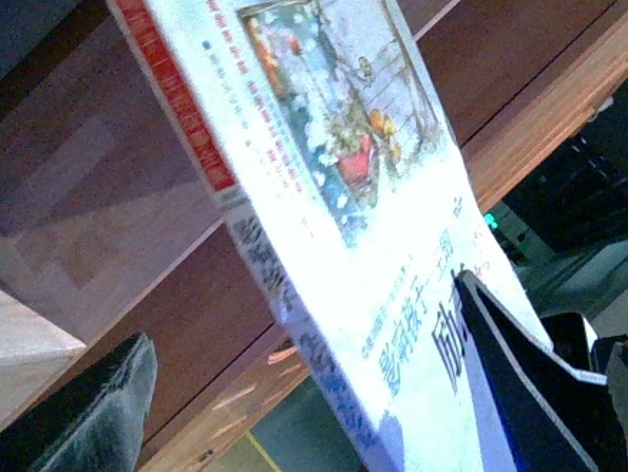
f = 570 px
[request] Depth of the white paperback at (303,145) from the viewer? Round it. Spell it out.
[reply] fourteen centimetres
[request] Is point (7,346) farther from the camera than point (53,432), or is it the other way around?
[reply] point (7,346)
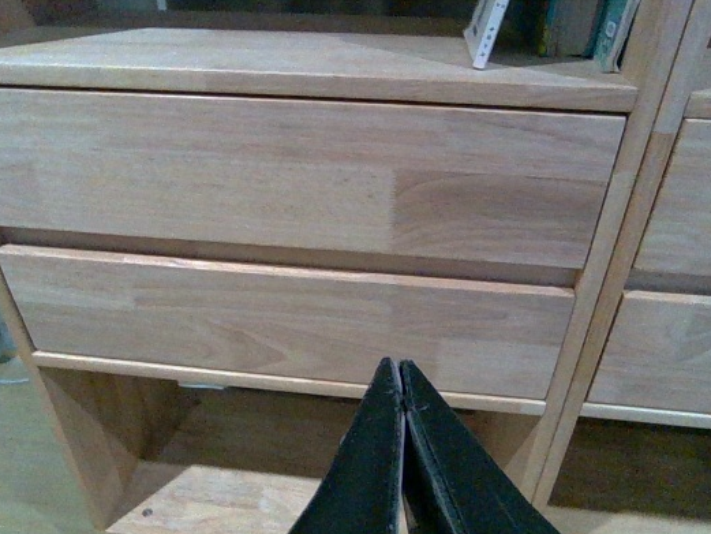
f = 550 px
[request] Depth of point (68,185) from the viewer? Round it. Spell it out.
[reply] forty-seven centimetres
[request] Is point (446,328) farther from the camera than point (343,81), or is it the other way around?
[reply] point (446,328)
